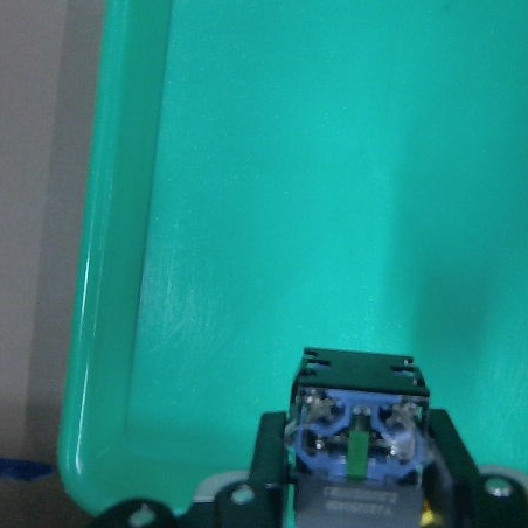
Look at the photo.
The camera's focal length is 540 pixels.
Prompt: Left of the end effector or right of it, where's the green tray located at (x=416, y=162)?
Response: right

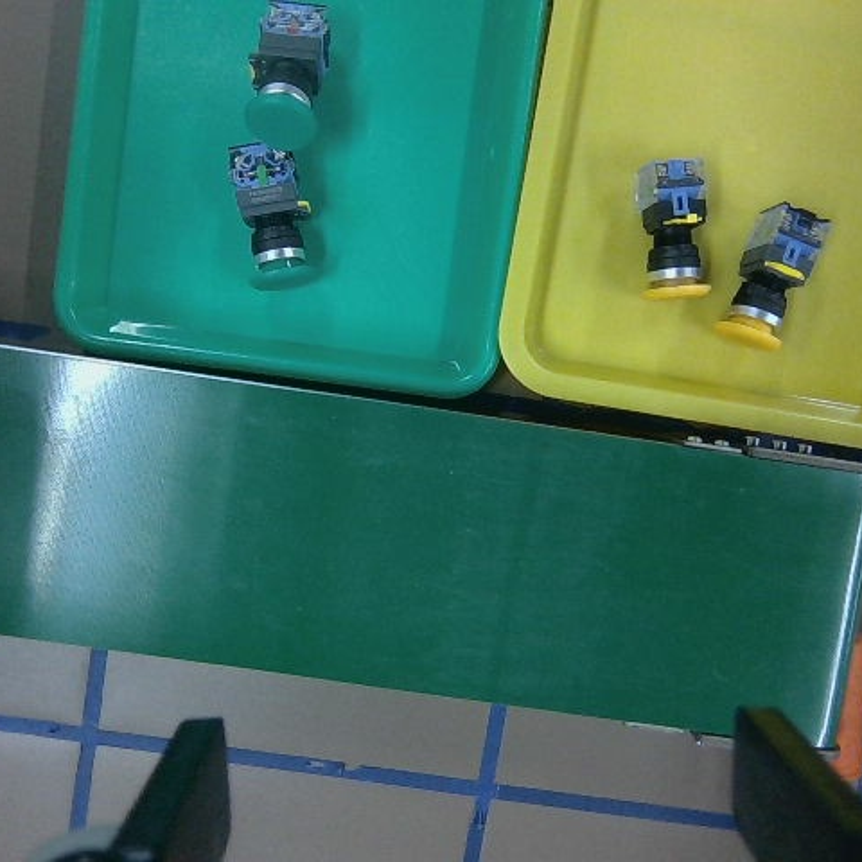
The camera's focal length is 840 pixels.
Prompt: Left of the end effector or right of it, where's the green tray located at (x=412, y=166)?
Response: left

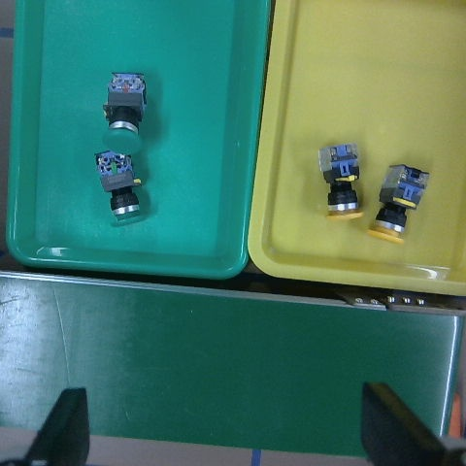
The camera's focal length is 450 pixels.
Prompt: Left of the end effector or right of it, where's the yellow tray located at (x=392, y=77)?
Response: right

